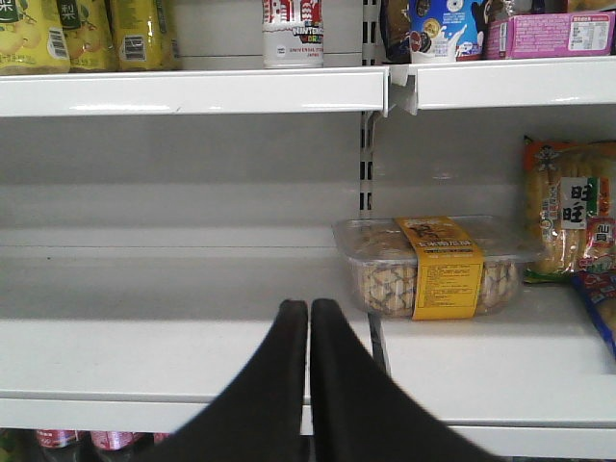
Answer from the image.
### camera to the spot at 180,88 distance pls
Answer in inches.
14.0 in.

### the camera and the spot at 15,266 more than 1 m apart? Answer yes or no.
No.

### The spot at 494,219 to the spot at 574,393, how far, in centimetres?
26.7 cm.

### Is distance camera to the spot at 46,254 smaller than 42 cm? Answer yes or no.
No.

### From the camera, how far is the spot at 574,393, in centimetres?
44.4 cm.

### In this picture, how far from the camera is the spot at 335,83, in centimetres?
34.9 cm.

